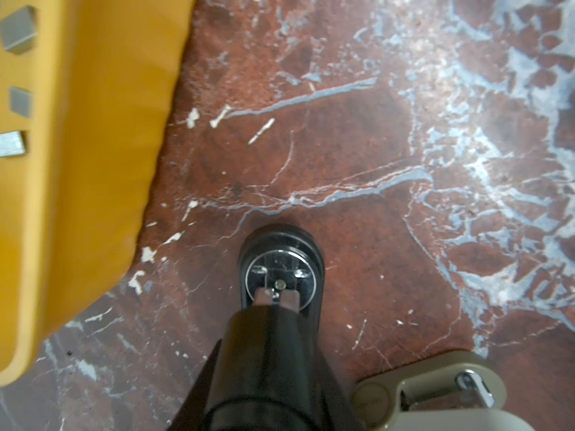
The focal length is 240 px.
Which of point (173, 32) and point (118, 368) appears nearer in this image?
point (173, 32)

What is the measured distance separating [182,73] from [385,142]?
0.318 feet

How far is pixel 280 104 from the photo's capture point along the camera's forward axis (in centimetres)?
10.7

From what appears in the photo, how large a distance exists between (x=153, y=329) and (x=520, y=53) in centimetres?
21.9

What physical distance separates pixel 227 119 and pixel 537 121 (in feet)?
0.389

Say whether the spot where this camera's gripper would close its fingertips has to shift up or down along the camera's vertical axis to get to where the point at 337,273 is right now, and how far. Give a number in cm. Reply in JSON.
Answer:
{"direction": "up", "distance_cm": 2.4}

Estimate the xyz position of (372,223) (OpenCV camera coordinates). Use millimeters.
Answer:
(37, 4, 112)

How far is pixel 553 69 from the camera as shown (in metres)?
0.089

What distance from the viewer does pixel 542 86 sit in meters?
0.091

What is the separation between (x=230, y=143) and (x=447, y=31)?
92 mm

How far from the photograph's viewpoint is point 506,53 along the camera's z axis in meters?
0.090

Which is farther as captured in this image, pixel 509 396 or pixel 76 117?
pixel 509 396

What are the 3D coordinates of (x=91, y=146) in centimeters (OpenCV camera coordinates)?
(-6.1, -2.0, 7.1)

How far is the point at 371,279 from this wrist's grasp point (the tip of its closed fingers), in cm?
5.8

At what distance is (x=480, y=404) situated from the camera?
3.96 inches

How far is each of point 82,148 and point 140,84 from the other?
3.1 centimetres

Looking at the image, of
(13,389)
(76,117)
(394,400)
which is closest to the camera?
(76,117)

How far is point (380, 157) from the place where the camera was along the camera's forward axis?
0.344 feet

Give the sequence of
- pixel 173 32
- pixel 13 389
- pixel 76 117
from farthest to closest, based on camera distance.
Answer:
pixel 13 389, pixel 173 32, pixel 76 117

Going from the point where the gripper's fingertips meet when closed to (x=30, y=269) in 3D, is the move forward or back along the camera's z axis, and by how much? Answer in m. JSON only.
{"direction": "back", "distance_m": 0.026}

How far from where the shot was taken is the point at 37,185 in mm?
59

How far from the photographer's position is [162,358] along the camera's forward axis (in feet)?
0.525

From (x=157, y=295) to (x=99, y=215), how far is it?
0.076 m

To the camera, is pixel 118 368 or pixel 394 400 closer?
pixel 394 400

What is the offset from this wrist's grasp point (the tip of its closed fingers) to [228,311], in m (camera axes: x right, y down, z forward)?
(-0.026, 0.002, 0.045)

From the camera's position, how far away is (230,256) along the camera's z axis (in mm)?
130

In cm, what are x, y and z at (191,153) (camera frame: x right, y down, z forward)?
(-4.9, -3.0, 12.0)
